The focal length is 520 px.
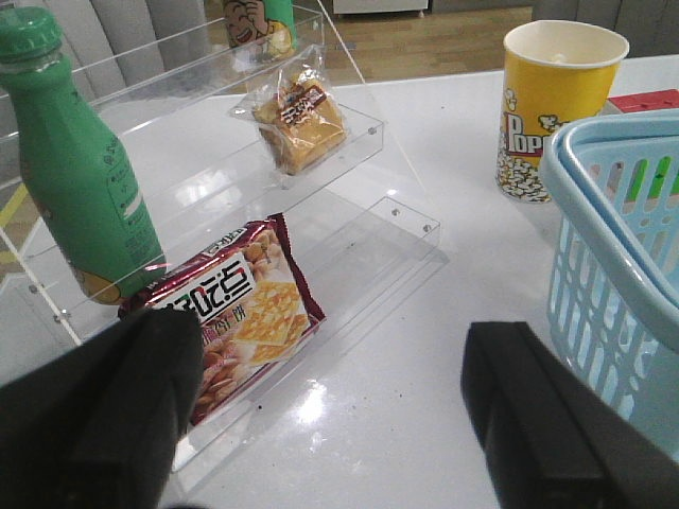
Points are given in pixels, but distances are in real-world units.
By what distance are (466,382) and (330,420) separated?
34.3cm

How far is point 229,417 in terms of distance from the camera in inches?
16.88

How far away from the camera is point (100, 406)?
0.081 m

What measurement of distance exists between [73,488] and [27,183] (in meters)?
0.319

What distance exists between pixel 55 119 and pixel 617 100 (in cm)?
58.2

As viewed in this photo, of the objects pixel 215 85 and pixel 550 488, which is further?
pixel 215 85

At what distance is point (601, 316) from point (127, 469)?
365 mm

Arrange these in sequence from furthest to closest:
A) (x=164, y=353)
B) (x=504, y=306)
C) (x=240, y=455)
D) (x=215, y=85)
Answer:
(x=504, y=306), (x=215, y=85), (x=240, y=455), (x=164, y=353)

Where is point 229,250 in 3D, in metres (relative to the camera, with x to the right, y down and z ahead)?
(-0.086, 0.015, 0.403)

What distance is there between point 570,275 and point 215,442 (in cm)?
31.0

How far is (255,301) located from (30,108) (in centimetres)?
20.5

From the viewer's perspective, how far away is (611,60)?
0.499 m

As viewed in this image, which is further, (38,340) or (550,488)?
(38,340)

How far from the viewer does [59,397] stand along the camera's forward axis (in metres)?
0.076

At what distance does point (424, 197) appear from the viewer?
25.40 inches

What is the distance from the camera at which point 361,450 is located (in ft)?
1.331

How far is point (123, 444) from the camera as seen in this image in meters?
0.073

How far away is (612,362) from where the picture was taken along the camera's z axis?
1.191 ft

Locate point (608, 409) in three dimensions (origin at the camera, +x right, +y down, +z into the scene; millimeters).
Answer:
(41, 28, 81)

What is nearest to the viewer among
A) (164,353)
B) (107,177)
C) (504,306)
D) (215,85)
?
(164,353)

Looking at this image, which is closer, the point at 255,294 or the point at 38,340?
the point at 255,294

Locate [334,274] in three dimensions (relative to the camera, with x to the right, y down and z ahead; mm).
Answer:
(-6, 46, 554)

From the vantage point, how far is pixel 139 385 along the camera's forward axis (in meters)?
0.086
